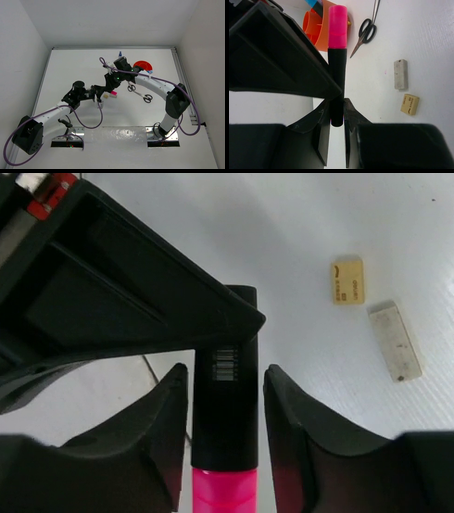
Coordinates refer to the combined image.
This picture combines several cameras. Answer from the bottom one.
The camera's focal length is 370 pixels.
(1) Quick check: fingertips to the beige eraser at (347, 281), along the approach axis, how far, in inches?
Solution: 4.6 in.
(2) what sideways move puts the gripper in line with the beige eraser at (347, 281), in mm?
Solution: Right: 89 mm.
